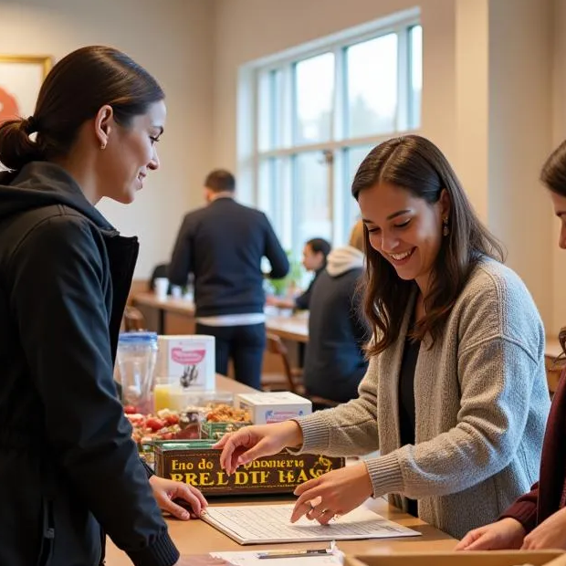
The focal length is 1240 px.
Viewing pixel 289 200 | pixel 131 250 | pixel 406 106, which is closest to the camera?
pixel 131 250

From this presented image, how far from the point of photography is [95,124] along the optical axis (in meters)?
1.87

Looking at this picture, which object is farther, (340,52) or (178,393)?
(340,52)

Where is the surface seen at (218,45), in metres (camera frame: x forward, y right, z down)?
(11.88, -0.61, -2.26)

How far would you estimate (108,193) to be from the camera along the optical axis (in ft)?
6.26

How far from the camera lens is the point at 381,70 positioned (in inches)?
353

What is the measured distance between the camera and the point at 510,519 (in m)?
1.96

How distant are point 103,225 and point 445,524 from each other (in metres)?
0.92

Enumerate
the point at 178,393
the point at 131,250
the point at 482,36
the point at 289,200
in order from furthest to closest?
the point at 289,200
the point at 482,36
the point at 178,393
the point at 131,250

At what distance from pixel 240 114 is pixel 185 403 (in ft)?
26.1

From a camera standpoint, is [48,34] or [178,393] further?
[48,34]

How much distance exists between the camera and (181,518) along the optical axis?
238 centimetres

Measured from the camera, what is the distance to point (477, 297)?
2240 mm

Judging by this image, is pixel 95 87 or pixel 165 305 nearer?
pixel 95 87

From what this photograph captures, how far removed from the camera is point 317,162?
10.3 m

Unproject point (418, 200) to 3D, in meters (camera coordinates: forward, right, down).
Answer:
(2.32, 0.25, -0.15)

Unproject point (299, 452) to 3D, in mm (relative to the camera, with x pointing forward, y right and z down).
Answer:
(2577, 35, 351)

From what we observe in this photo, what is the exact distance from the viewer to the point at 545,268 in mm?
6634

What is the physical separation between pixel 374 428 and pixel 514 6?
14.4ft

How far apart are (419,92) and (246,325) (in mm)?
2050

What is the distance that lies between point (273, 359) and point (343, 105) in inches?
83.8

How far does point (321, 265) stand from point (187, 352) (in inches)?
143

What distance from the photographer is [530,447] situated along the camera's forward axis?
7.50 ft
